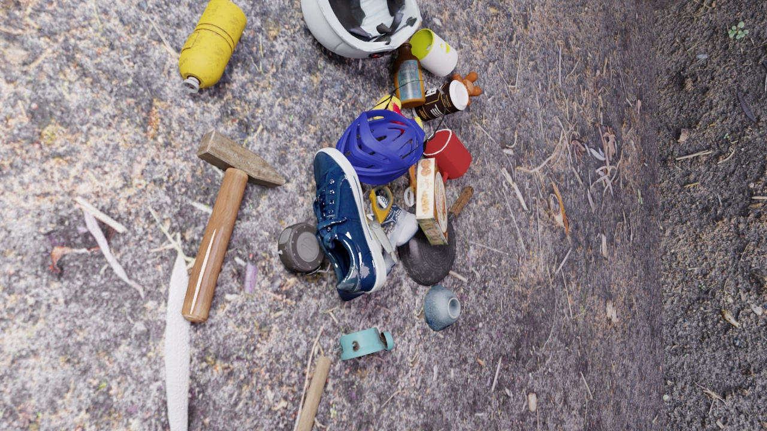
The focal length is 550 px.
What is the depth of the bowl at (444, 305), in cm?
129.7
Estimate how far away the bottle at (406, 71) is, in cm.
129.8
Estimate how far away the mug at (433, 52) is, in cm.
137.6
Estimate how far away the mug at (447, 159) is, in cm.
135.8
